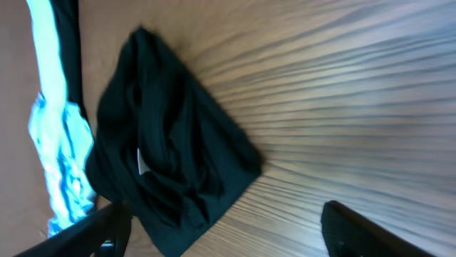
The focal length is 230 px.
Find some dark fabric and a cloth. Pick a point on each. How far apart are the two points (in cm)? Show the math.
Dark fabric: pixel (160, 116), depth ≈ 22.2 cm
Cloth: pixel (59, 129), depth ≈ 43.2 cm
Difference across the image ≈ 25.1 cm
Depth difference = 43.2 - 22.2 = 21.0 cm
Distance = sqrt(difference across the image^2 + depth difference^2) = sqrt(25.1^2 + 21.0^2) = 32.7 cm
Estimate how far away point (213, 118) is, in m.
0.237
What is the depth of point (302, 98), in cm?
19.2
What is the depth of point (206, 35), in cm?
23.9
